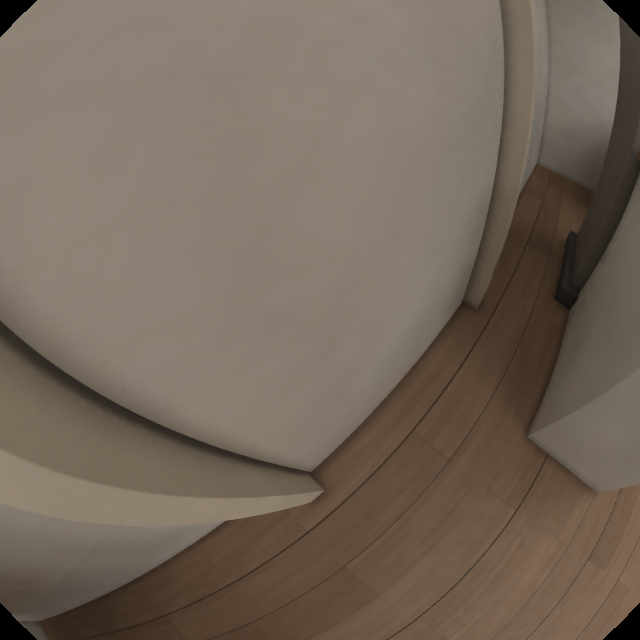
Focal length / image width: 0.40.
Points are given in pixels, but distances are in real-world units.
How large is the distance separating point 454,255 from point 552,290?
891 millimetres

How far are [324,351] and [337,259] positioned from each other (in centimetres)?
13.5

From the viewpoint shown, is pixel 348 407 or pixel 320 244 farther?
pixel 348 407

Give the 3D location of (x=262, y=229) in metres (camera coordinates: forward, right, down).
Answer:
(0.178, -0.042, -0.067)

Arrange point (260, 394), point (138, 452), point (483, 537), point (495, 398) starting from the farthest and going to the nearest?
point (495, 398)
point (483, 537)
point (260, 394)
point (138, 452)

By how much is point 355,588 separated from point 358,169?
0.970 metres

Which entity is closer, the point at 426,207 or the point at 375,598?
the point at 426,207

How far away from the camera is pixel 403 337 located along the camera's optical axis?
0.578m

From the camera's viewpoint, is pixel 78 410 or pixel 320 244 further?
pixel 320 244

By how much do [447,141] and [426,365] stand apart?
742 mm

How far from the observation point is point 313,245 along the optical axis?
0.734ft

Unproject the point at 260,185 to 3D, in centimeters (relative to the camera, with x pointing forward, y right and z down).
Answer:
(15.6, -4.1, -9.2)

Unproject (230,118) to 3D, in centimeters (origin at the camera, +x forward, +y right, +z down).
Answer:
(11.4, -5.3, -12.0)

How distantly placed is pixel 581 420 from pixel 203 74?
88.7 cm

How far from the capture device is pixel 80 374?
0.121 meters

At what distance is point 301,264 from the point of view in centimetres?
22.7

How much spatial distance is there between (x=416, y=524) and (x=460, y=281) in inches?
30.67

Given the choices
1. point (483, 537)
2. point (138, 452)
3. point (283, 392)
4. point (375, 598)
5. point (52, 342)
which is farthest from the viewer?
point (483, 537)

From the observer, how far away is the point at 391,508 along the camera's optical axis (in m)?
0.603

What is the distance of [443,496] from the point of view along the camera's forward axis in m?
0.586

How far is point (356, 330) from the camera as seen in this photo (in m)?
0.377

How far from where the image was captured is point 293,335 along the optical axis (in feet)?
0.902

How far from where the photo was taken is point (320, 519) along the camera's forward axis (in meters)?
0.620
